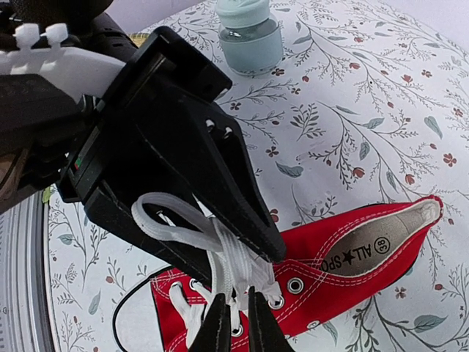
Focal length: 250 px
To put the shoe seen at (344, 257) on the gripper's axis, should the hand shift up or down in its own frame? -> Down
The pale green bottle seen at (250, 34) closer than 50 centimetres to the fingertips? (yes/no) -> Yes
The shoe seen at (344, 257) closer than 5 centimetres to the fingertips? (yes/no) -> No
